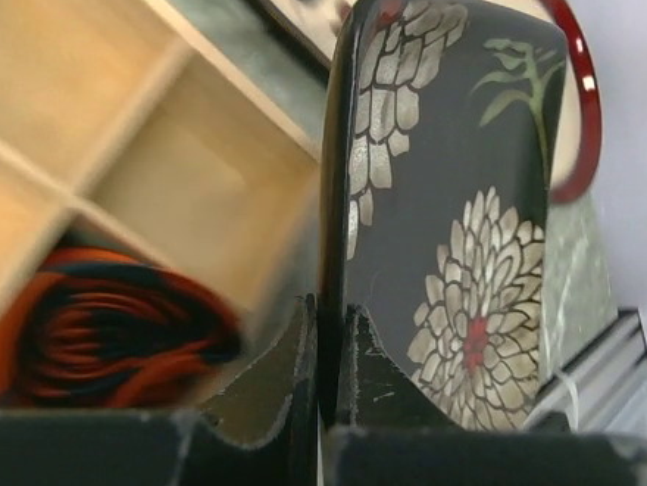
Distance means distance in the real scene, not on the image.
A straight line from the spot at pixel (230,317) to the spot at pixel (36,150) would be 10 centimeters long.
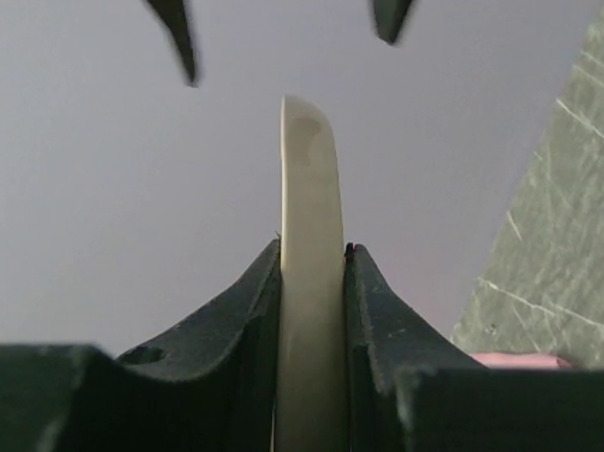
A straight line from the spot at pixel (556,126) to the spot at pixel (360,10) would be 27 centimeters long.
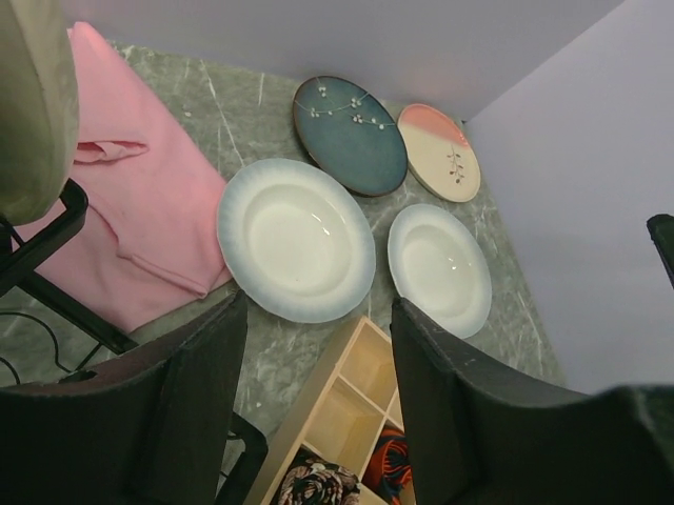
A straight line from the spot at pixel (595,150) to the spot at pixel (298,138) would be 52 centimeters long.
